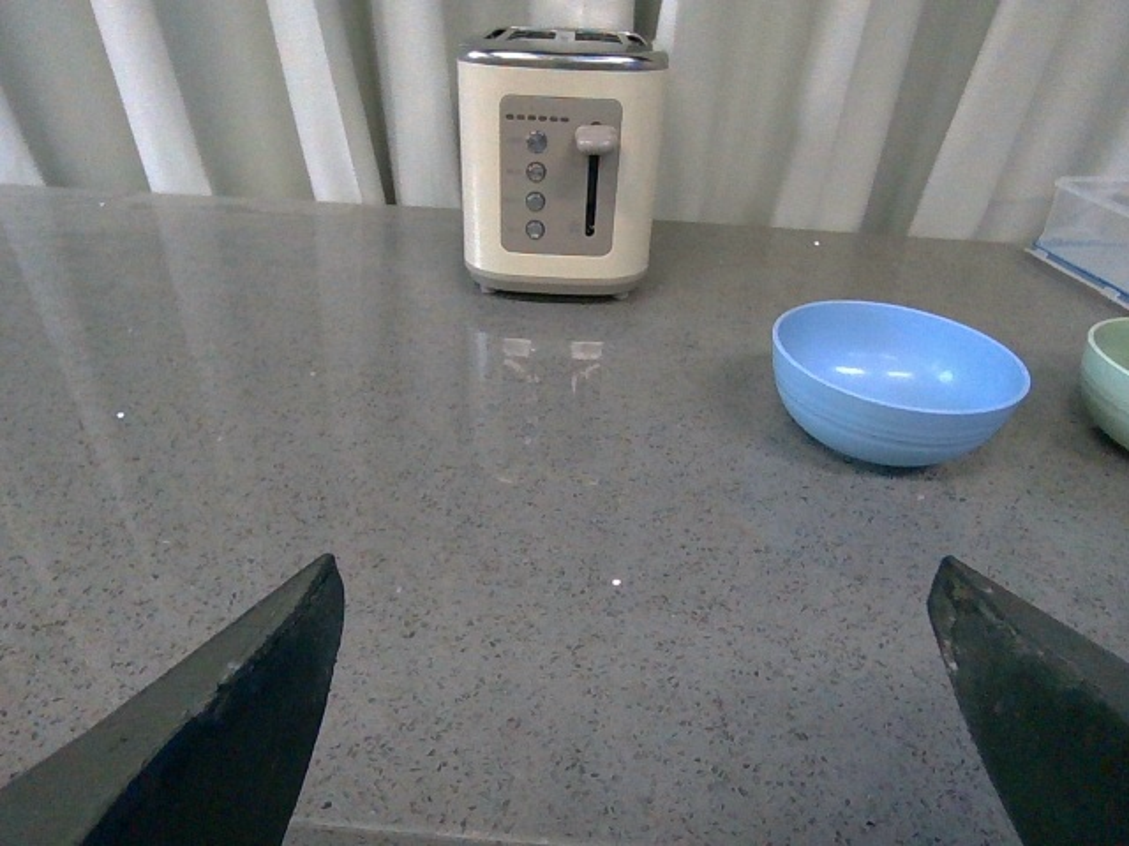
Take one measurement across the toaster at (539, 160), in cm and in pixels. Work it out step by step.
Real size ≈ 14.7 cm
Endpoints: (461, 158), (657, 164)
Size in the image = √((657 − 461)² + (164 − 158)²) = 196 px
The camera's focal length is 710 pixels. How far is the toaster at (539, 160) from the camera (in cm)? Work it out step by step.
Distance from the camera = focal length × real size / size in the image = 710 × 14.7 / 196 = 53.2 cm
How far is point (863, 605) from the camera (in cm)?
30.6
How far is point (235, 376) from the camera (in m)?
0.457
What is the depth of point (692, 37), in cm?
68.1
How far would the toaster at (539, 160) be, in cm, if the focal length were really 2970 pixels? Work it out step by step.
Distance from the camera = focal length × real size / size in the image = 2970 × 14.7 / 196 = 222.8 cm
